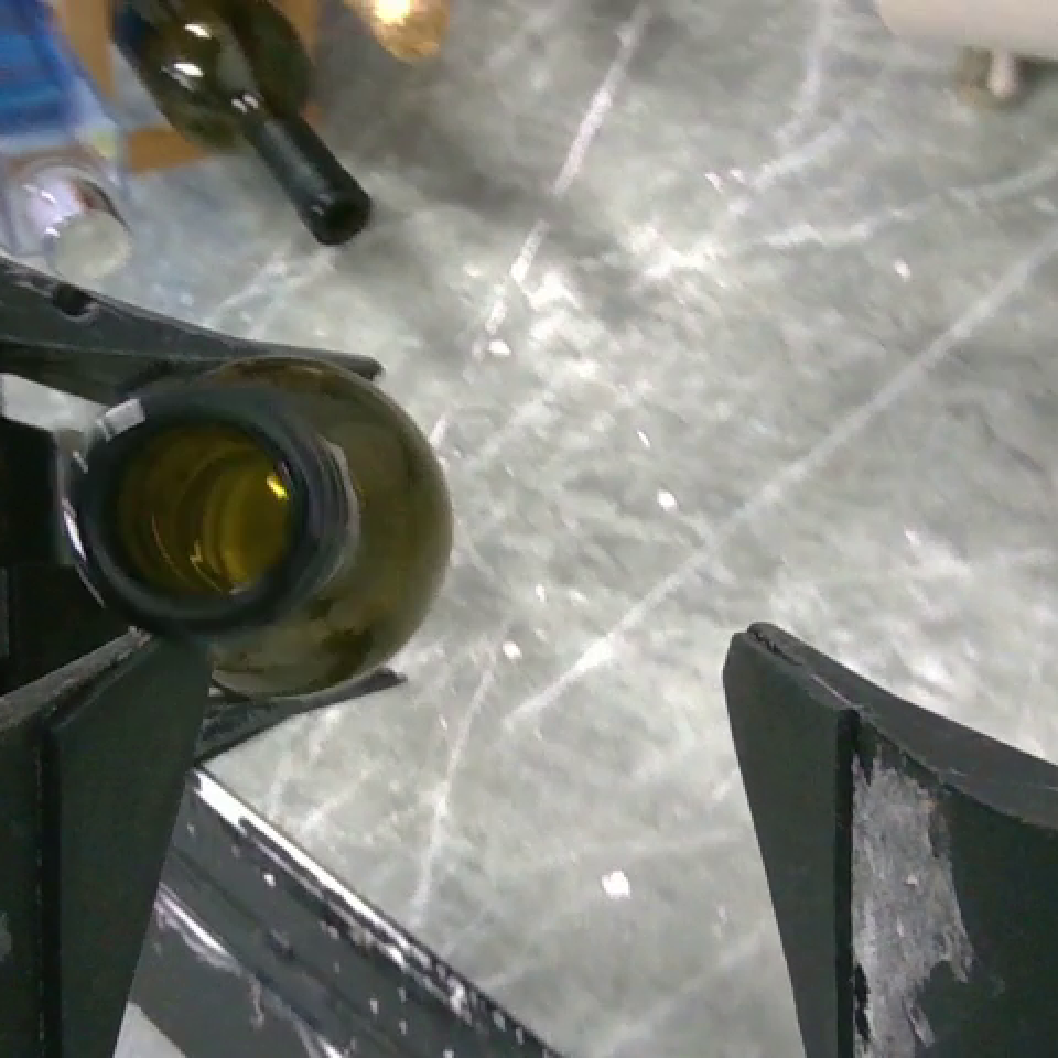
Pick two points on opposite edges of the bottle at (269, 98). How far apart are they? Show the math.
Physical size: about 5.9 cm
Opposite edges: (201, 144), (307, 73)
Size in the image = sqrt((307 - 201)^2 + (144 - 73)^2) = 128 px
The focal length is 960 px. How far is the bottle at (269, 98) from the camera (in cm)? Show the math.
Depth = focal length * physical size / size in the image = 960 * 5.9 / 128 = 44.2 cm
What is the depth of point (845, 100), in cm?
40.2
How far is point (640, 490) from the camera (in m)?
0.41
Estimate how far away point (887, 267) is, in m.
0.38
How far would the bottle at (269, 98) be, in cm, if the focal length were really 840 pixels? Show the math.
Depth = focal length * physical size / size in the image = 840 * 5.9 / 128 = 38.7 cm
